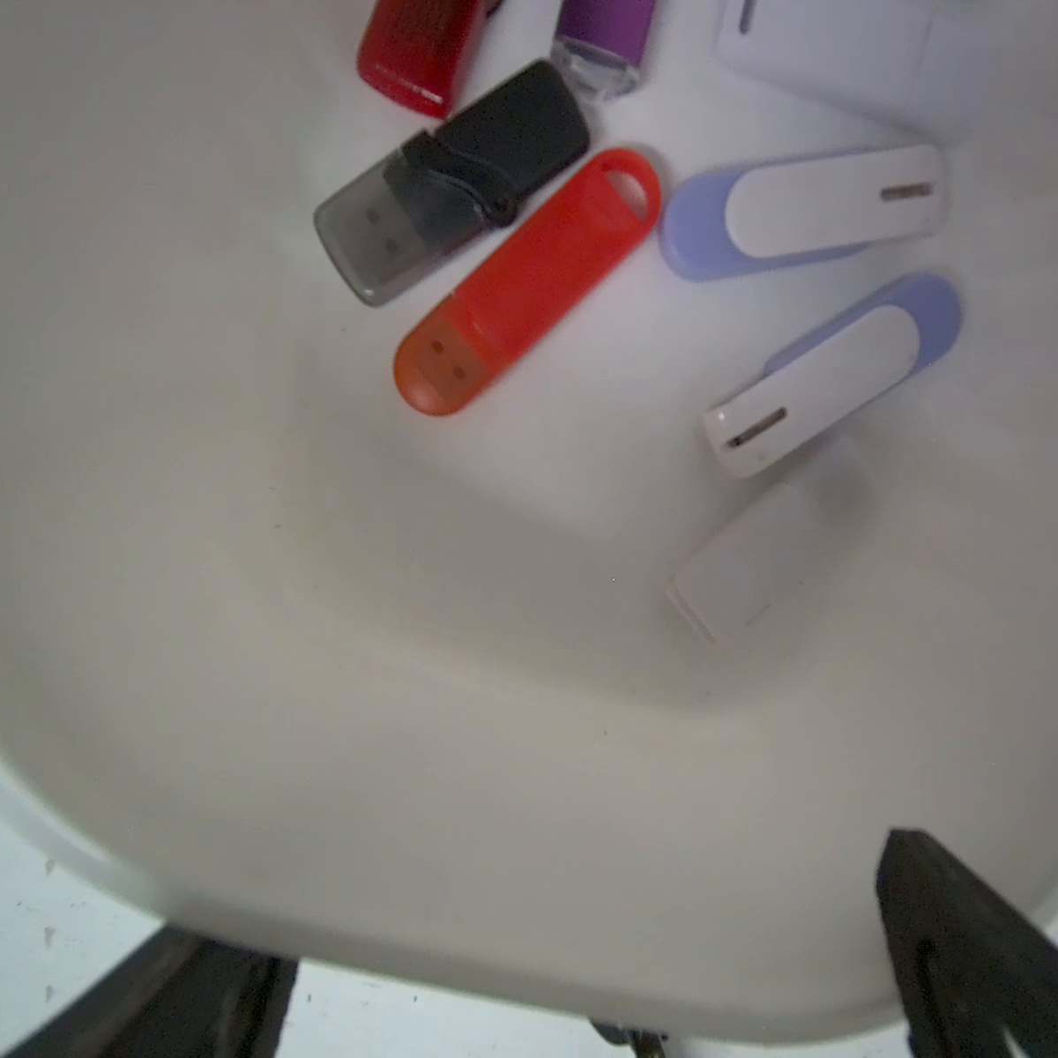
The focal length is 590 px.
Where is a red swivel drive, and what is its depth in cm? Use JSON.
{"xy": [593, 222], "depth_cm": 12.1}
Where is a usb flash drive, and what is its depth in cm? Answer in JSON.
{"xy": [776, 214], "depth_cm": 12.4}
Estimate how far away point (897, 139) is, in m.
0.126
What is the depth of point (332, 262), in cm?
11.9
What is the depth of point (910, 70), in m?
0.122
